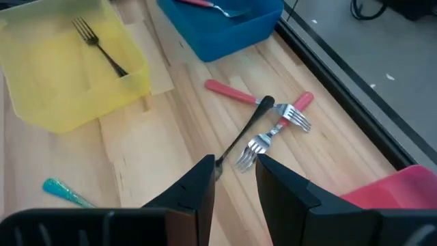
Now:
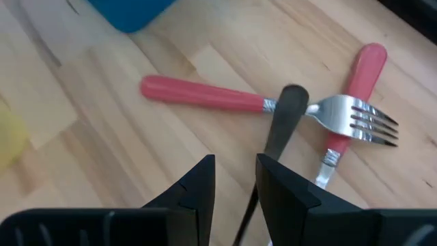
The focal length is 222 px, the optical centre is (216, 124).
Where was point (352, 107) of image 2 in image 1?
[291, 109]
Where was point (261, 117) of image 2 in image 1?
[253, 107]
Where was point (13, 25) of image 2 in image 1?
[153, 46]
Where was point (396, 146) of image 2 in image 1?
[308, 133]
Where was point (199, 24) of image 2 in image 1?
[236, 66]
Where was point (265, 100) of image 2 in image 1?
[256, 99]
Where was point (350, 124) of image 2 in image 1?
[289, 115]
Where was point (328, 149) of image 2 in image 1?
[278, 123]
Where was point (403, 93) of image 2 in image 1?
[317, 114]
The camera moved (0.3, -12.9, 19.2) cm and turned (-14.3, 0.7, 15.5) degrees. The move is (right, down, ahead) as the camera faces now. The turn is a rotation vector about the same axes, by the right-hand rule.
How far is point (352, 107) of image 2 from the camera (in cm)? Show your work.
In image 1: (291, 109)
Lens distortion: small
With the camera's turn undone = (291, 109) rotated by (14.3, -0.7, -15.5) degrees = (278, 31)
Parallax in y = 31 − 107 = -76 px
Pixels from centre = 31 − 124 = -93 px
Depth = (focal length × move down − pixels from centre × move ahead) ÷ parallax = (222 × (-12.9) − (-93) × 19.2) ÷ (-76) = (-2863.8 − (-1785.6)) ÷ (-76) = -1078.2 ÷ (-76) = 14.2 cm
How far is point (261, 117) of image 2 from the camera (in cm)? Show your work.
In image 1: (253, 107)
Lens distortion: small
With the camera's turn undone = (253, 107) rotated by (14.3, -0.7, -15.5) degrees = (238, 40)
Parallax in y = 40 − 117 = -77 px
Pixels from centre = 40 − 124 = -84 px
Depth = (focal length × move down − pixels from centre × move ahead) ÷ parallax = (222 × (-12.9) − (-84) × 19.2) ÷ (-77) = (-2863.8 − (-1612.8)) ÷ (-77) = -1251 ÷ (-77) = 16.2 cm
